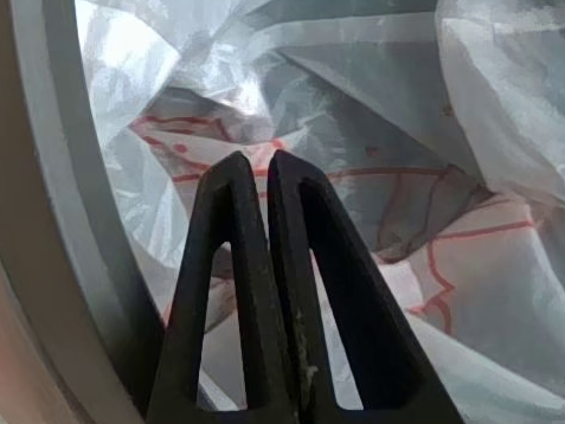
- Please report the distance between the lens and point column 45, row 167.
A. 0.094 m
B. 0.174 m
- A
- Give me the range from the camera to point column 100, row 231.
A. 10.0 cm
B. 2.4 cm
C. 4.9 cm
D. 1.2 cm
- A
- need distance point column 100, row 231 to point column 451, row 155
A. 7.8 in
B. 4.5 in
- A
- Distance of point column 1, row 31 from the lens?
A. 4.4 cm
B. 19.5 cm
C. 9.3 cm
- C
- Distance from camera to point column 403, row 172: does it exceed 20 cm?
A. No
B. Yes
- B
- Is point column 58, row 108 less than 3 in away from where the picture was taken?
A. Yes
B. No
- B
